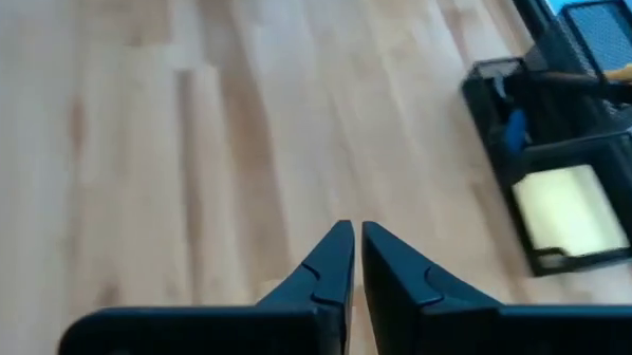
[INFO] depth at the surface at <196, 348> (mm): 36
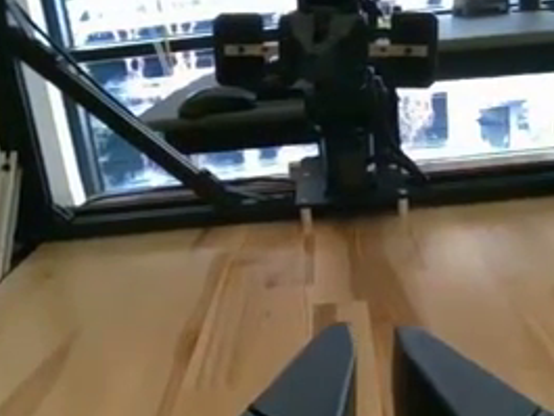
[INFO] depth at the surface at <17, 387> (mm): 486
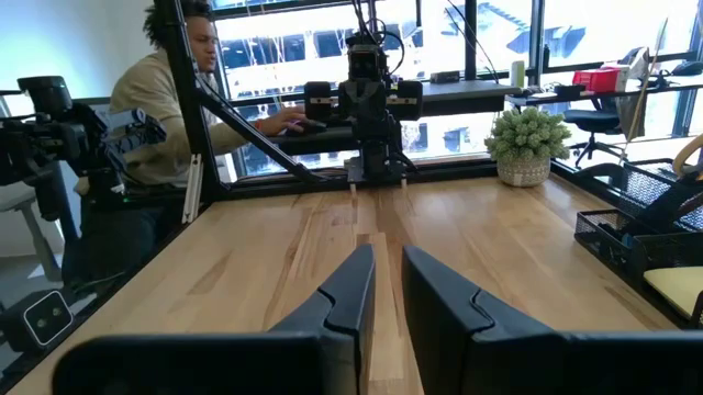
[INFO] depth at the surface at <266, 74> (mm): 3389
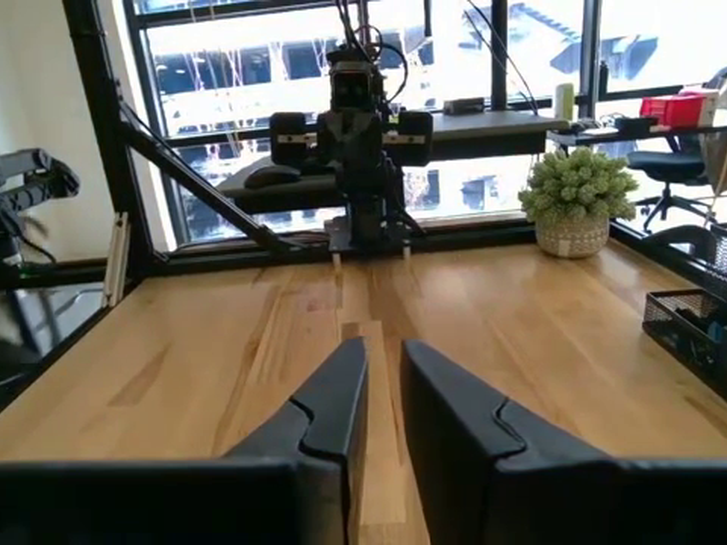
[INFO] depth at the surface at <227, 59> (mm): 3268
